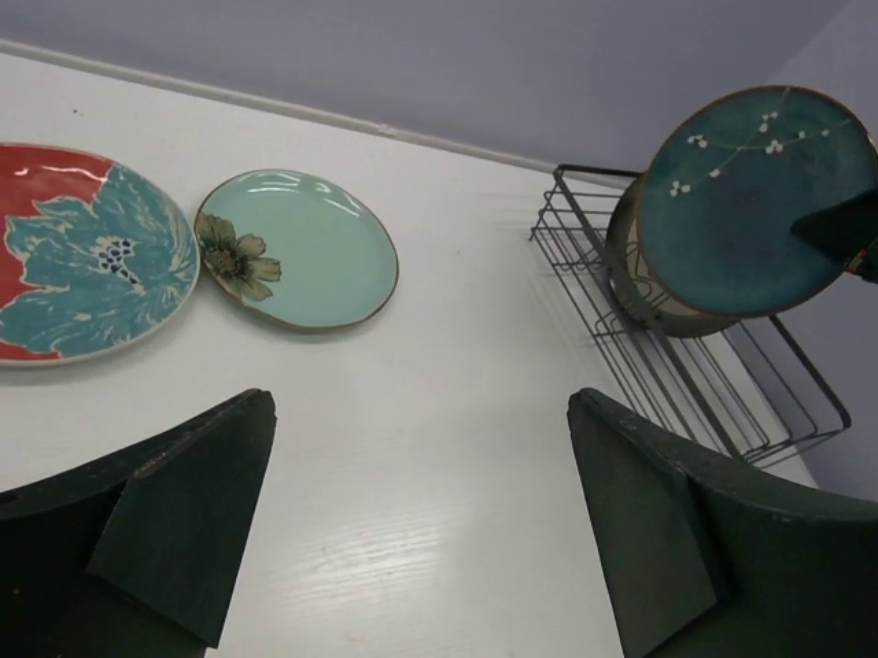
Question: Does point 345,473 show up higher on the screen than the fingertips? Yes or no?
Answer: no

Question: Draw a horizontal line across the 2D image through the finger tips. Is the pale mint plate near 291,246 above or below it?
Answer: above

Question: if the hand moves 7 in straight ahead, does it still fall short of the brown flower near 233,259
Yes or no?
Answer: yes

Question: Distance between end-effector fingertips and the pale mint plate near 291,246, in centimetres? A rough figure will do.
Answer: 42 cm

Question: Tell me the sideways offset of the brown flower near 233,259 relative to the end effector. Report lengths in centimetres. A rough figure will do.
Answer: left: 19 cm

